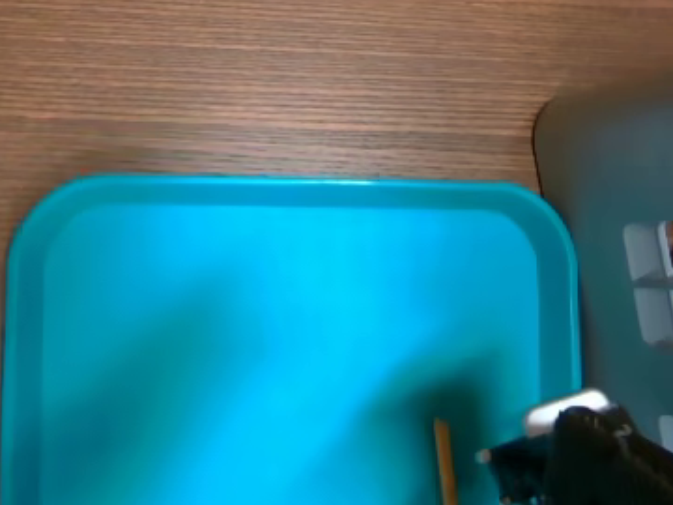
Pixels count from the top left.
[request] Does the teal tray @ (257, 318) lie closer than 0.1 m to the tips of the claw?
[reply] no
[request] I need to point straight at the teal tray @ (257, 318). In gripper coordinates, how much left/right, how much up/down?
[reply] 0.002 m to the left and 0.118 m down
